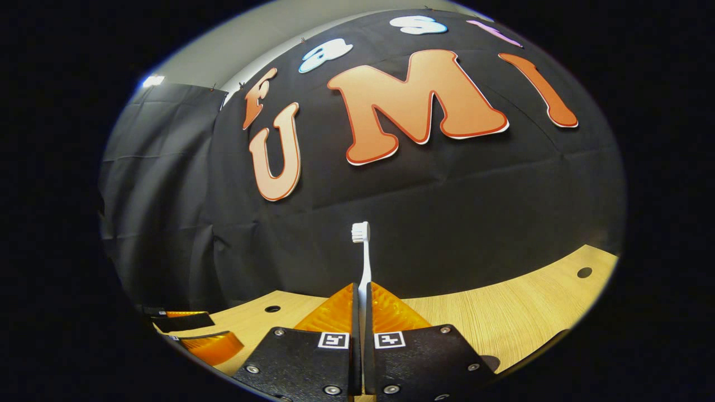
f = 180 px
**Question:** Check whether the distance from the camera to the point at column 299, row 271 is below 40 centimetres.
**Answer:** no

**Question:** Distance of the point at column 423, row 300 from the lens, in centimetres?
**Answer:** Looks like 35.4 centimetres.

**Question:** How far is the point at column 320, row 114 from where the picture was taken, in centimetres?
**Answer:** I'd estimate 39.5 centimetres.

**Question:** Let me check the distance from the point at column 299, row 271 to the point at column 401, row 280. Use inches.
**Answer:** I get 13.4 inches.

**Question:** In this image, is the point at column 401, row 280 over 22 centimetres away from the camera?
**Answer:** yes

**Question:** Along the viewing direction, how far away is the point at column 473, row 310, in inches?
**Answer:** Maybe 9.6 inches.

